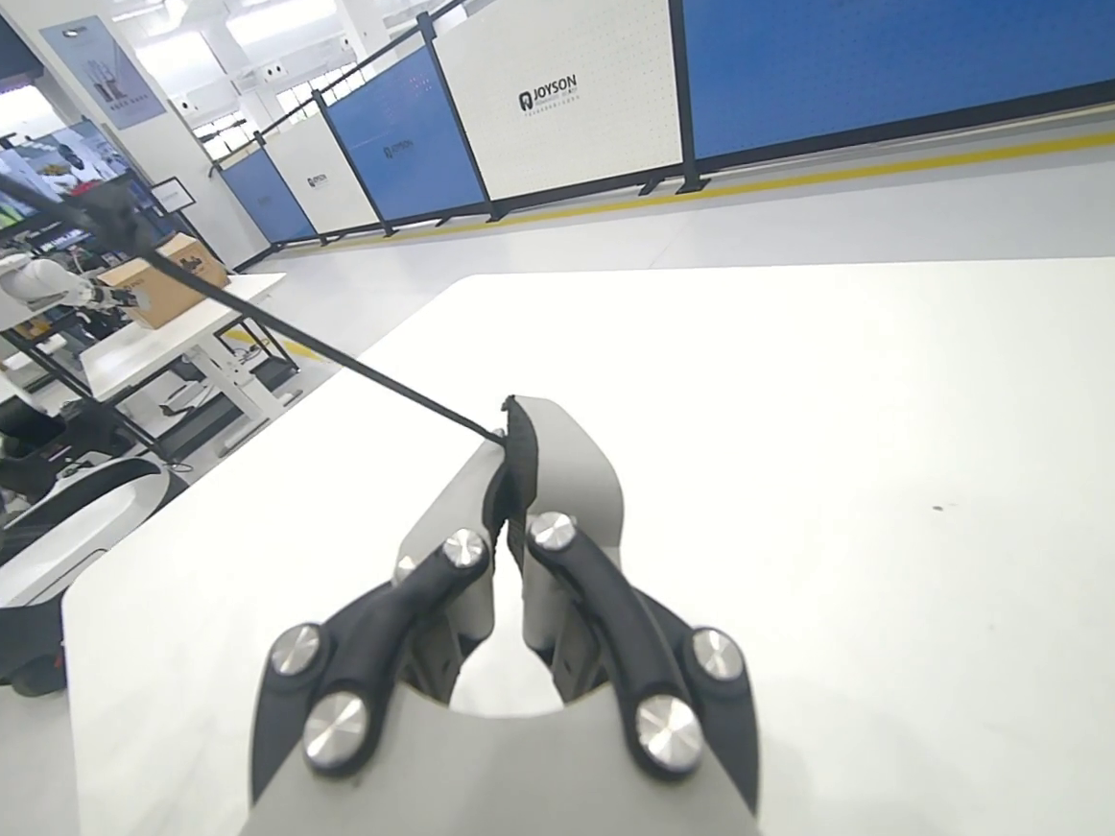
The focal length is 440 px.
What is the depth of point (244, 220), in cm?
466.7
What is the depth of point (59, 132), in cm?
347.1
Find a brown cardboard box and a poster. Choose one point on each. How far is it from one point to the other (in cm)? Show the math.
Brown cardboard box: at (171, 298), depth ≈ 134.9 cm
Poster: at (90, 51), depth ≈ 362.2 cm
Difference across the image ≈ 385.7 cm
Depth difference = 362.2 - 134.9 = 227.3 cm
Total distance = √(difference across the image² + depth difference²) = √(385.7² + 227.3²) = 447.7 cm
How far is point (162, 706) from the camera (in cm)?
26.5
